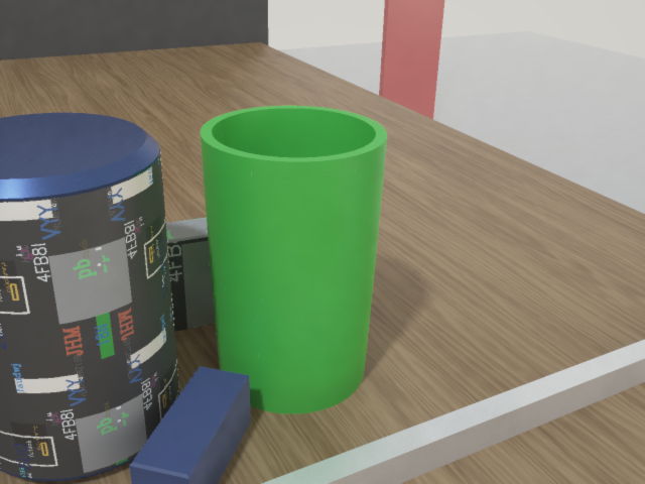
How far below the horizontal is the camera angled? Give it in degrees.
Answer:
Approximately 26 deg
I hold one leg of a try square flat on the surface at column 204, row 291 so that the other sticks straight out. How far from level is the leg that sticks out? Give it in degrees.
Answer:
Approximately 0 deg
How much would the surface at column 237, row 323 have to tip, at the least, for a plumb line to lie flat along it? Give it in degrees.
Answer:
Approximately 2 deg
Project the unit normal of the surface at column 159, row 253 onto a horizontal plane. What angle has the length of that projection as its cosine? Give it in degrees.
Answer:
Approximately 0 deg
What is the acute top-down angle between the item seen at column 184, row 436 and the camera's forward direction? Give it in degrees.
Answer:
Approximately 14 deg
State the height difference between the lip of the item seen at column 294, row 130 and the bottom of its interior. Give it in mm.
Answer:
Approximately 97 millimeters
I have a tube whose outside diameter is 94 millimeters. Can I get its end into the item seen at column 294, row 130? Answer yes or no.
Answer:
No
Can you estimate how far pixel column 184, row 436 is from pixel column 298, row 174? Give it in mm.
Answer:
Approximately 92 millimeters
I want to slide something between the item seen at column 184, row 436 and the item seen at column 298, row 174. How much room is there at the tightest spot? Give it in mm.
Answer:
Approximately 8 millimeters
